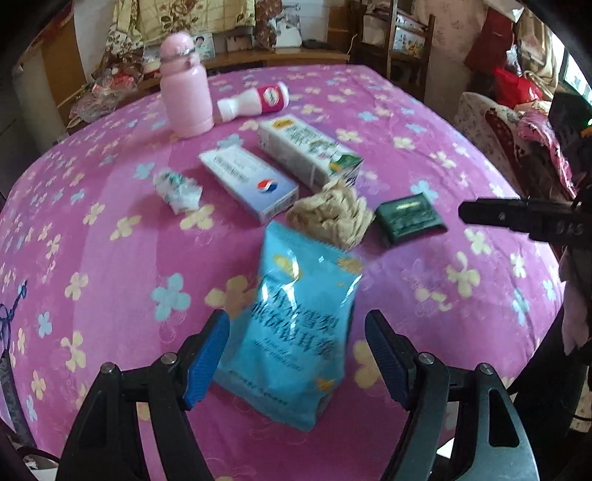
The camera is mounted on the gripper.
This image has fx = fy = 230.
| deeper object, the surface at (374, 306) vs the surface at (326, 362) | surface at (374, 306) |
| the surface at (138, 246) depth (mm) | 180 |
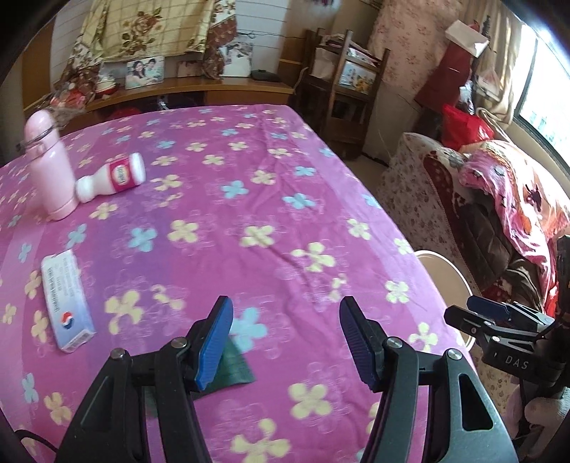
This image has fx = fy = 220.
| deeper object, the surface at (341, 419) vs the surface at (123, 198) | surface at (123, 198) |
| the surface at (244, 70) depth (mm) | 1122 |
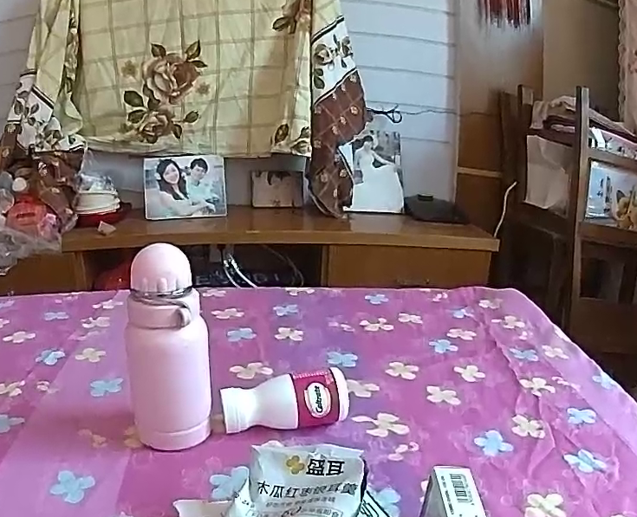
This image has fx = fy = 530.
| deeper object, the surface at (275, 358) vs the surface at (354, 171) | surface at (354, 171) |
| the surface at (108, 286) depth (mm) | 1449 |
